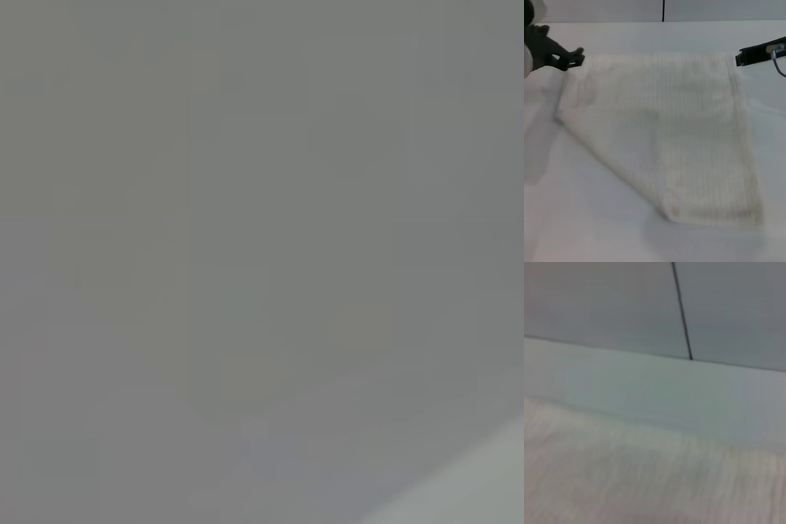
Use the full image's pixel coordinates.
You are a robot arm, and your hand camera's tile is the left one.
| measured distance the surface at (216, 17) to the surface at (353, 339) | 10.4 cm |
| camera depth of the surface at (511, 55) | 42.1 cm |
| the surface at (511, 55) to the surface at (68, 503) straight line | 16.0 cm |
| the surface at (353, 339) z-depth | 43.5 cm |
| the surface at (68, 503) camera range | 40.9 cm |
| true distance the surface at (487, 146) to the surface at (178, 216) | 9.0 cm |
